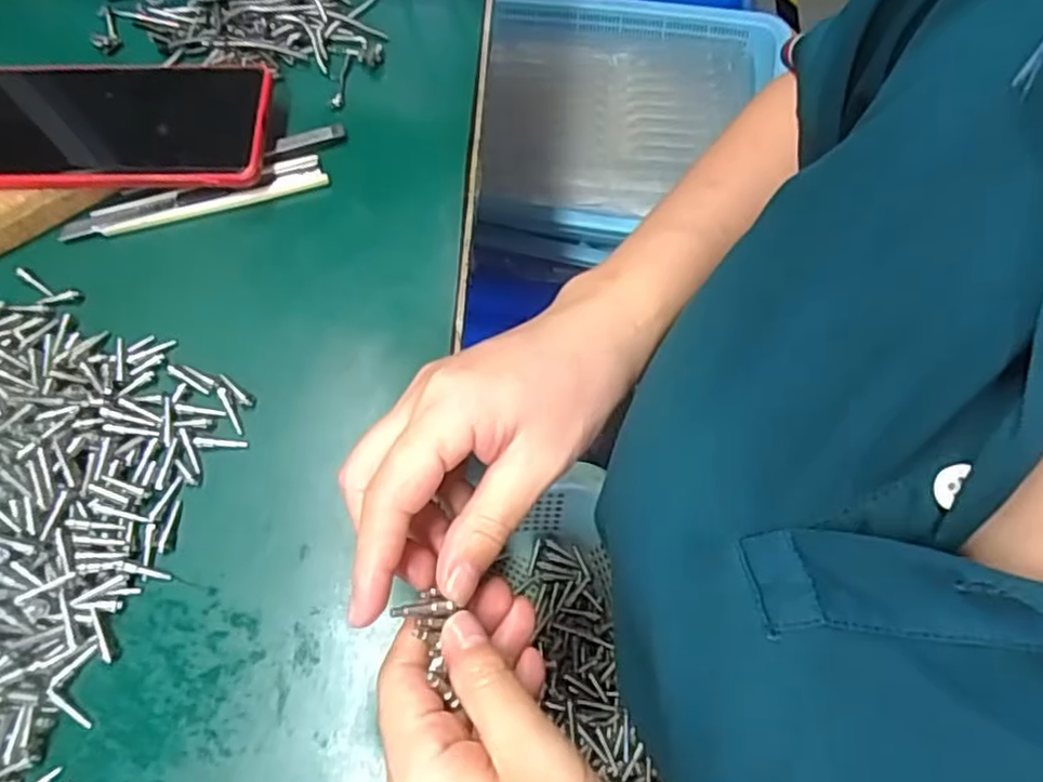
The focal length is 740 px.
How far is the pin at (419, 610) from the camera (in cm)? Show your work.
Edges: (392, 609), (455, 609)
True span ~ 2.1 cm
Apparent span = 455 - 392 = 63 px
Depth = focal length * true span / apparent span = 740 * 2.1 / 63 = 24.7 cm
